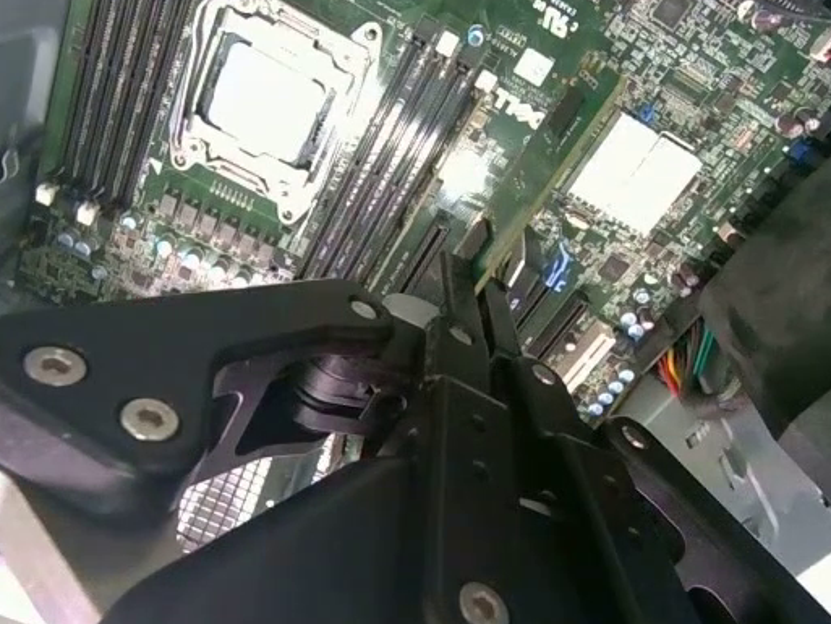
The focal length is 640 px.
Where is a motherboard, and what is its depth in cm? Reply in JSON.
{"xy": [347, 170], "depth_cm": 29.9}
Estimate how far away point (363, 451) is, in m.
0.114
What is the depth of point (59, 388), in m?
0.071
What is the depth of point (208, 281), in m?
0.342
